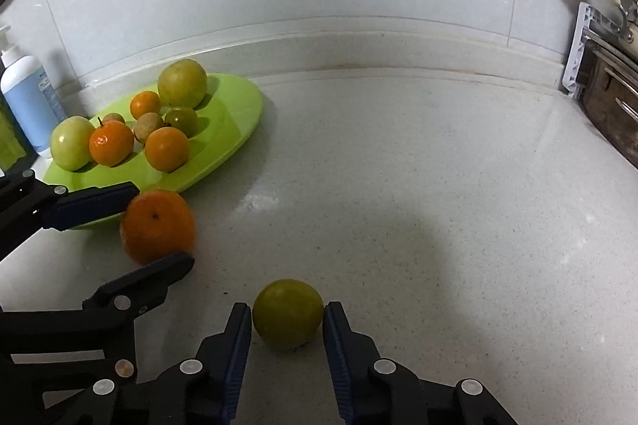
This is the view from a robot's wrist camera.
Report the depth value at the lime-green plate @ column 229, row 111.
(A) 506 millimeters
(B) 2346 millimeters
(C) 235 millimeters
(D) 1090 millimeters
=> C
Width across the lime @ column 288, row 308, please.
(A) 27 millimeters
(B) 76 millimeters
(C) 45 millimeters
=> A
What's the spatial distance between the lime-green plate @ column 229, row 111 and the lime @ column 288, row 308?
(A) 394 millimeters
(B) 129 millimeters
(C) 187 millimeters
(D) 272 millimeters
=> C
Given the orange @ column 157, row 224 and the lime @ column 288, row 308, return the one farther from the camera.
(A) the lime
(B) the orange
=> B
